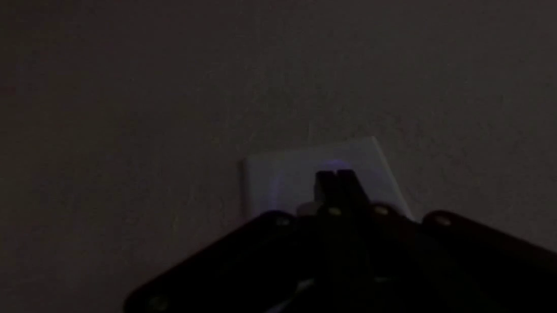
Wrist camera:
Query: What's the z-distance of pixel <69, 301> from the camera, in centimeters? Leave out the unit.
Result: 18.9
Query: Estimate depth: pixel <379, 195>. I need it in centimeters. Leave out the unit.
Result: 20.2
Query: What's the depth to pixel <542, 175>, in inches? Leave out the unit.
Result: 7.9
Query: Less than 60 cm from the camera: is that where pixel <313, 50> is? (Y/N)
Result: Y
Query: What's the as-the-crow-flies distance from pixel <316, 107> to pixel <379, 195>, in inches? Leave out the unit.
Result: 3.2
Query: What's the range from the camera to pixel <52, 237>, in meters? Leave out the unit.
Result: 0.215
